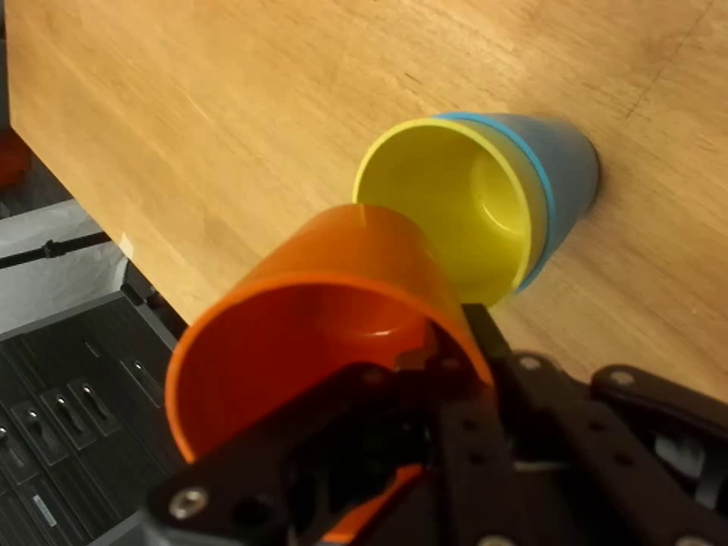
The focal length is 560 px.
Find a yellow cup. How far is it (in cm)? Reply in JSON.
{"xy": [444, 171], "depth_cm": 26.4}
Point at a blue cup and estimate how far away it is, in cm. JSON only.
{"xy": [559, 150], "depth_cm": 22.3}
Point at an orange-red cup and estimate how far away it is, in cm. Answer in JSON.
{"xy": [340, 302], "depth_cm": 21.3}
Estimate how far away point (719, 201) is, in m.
0.23
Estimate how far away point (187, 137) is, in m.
0.46
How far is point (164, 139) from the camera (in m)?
0.48
